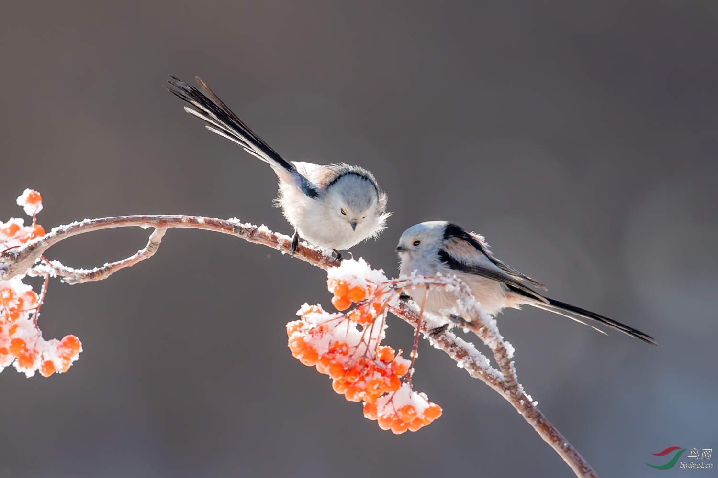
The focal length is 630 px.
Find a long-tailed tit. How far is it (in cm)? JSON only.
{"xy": [480, 274], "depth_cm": 31.5}
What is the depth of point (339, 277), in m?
0.207
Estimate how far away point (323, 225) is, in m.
0.360
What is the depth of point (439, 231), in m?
0.325
